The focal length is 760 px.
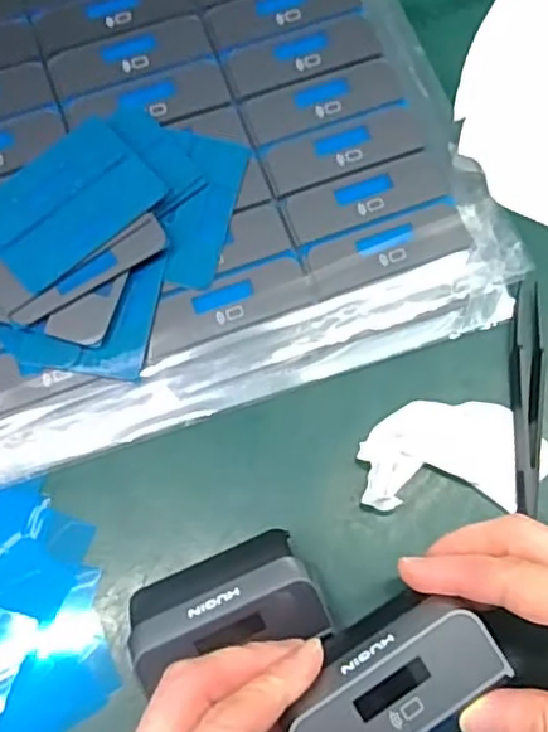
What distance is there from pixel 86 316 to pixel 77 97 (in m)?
0.11

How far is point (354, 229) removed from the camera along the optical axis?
0.34 m

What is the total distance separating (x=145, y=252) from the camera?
332 mm

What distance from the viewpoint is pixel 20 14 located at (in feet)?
1.26

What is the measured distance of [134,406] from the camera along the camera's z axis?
1.082 feet

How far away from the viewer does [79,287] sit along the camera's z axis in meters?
0.33

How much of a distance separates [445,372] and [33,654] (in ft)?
0.68

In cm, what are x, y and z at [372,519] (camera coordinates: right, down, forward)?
(4.3, 6.5, 31.5)

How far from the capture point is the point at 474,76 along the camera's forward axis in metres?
0.38

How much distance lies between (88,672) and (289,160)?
0.23 meters

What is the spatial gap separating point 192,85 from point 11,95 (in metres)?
0.08

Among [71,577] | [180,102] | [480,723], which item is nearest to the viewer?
[480,723]

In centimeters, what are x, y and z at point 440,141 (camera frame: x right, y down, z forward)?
(7.9, -10.4, 34.9)

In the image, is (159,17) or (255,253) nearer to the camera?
(255,253)

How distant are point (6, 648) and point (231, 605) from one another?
10.0 cm

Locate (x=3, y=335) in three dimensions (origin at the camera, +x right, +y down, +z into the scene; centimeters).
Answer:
(-10.9, -1.2, 33.0)

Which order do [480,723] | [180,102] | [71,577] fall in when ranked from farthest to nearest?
[180,102]
[71,577]
[480,723]

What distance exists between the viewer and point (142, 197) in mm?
339

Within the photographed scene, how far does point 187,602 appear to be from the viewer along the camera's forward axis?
0.29 m

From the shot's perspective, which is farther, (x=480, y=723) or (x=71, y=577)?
(x=71, y=577)

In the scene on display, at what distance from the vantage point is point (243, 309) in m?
0.33

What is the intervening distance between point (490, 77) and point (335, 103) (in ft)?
0.28

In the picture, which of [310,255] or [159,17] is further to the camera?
[159,17]
